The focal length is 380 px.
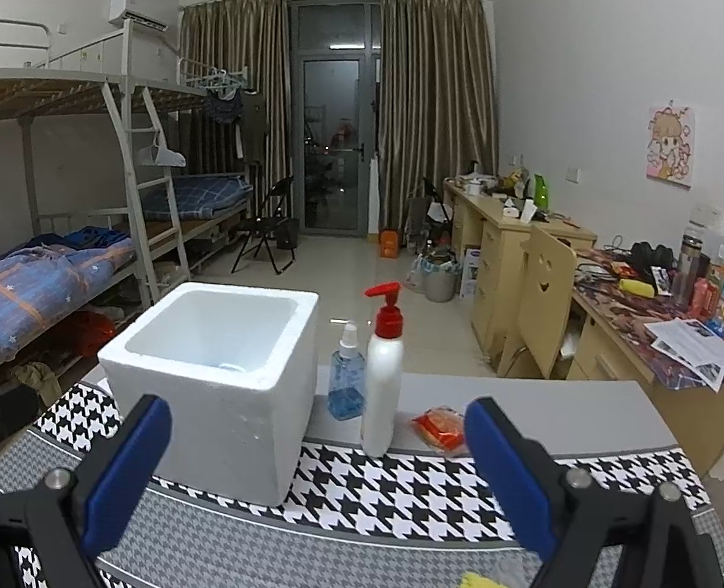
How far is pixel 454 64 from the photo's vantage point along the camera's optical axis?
3171 millimetres

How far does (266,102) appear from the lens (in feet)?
11.133

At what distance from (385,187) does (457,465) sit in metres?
3.499

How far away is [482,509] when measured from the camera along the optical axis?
335 mm

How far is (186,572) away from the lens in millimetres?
238

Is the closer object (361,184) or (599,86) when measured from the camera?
(599,86)

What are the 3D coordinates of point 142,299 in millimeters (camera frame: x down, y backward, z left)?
(33, -1972, 1303)

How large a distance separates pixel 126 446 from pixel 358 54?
4.143m

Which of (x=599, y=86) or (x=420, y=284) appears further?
(x=420, y=284)

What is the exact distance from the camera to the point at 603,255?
48.91 inches

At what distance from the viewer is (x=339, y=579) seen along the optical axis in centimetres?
26.0

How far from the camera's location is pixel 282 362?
29.8 cm

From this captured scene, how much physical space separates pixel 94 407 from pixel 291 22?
411.0cm

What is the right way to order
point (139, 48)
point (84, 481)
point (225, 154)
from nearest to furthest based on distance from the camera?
point (84, 481) < point (139, 48) < point (225, 154)

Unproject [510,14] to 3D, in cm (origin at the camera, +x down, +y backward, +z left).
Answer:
(-247.7, -249.5, -143.0)

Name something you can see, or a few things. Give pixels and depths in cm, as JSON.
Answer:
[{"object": "desk", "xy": [621, 309], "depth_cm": 82.5}]

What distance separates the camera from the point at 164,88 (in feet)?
6.213

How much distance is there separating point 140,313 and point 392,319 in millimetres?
2210
